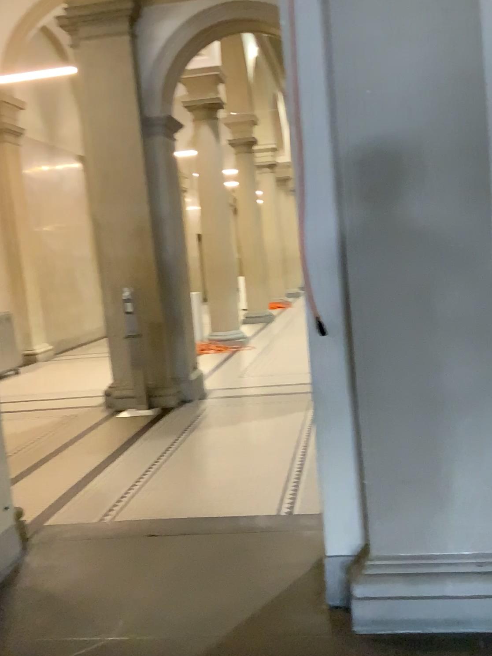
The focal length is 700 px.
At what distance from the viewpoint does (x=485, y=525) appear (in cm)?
284

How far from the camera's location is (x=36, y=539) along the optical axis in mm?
4142

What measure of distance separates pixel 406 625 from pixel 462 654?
254mm

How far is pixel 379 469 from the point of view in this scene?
284 cm

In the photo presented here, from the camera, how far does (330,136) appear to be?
2.77 metres

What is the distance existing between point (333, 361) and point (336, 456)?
0.41m

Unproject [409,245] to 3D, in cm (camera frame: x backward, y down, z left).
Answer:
(-271, -32, -63)

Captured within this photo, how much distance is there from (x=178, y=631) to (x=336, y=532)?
79 cm

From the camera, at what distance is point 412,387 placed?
277 cm

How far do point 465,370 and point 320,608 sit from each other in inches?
47.9

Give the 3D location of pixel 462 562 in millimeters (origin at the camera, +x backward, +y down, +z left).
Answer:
(-2808, 944, -872)

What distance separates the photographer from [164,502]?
14.8 feet

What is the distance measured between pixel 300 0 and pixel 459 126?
2.62ft

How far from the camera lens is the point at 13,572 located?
3752mm

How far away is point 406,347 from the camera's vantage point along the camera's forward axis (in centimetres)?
276

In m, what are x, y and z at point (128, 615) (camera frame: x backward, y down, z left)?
(-3.14, 1.28, 0.52)

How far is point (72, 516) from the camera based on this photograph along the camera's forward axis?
4428 millimetres

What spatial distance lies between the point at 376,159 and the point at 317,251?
1.46 feet
